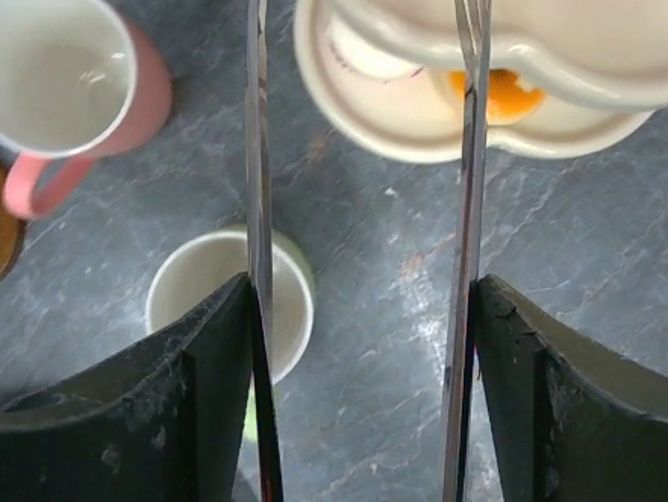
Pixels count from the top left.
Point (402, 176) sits 38.8 cm from the camera.
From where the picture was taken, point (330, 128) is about 38.5 cm away.
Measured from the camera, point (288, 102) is 38.3 cm away.
